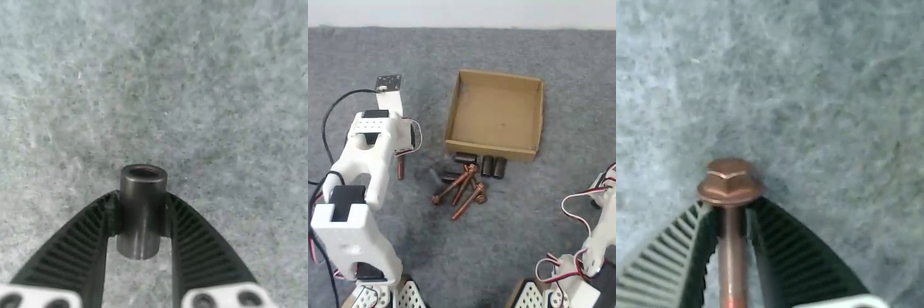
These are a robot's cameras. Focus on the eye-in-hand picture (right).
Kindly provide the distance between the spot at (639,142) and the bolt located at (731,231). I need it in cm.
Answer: 4.3 cm
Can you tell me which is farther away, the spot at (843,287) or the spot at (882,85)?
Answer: The spot at (882,85)
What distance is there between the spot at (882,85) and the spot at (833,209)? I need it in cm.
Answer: 4.5 cm
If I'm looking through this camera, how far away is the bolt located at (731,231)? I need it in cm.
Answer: 11.4 cm
